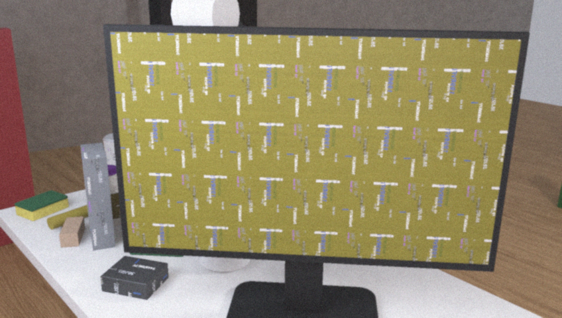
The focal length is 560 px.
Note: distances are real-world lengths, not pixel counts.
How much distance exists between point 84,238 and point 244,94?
52.6 cm

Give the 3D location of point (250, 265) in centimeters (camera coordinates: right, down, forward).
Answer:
(-5.3, 18.4, 96.5)

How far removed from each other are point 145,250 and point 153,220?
0.161 feet

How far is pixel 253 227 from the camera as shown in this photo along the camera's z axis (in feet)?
2.53

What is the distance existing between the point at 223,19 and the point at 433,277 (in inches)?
21.23

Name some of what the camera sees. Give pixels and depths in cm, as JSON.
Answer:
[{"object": "box", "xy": [134, 277], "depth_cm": 86.9}, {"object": "sponge", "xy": [42, 205], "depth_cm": 113.1}]

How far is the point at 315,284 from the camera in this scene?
802 mm

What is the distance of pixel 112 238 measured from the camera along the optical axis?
101.4cm

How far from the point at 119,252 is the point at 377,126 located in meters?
0.55

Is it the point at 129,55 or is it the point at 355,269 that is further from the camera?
the point at 355,269

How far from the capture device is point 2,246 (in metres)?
2.37

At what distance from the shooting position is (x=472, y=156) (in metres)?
0.71

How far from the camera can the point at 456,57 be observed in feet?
2.20

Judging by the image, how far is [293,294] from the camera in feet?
2.66

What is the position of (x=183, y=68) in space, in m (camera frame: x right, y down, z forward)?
(-0.124, -0.115, 0.706)

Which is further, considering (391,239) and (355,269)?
(355,269)

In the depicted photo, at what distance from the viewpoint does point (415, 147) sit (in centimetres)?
71.2

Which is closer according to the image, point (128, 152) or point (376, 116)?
point (376, 116)
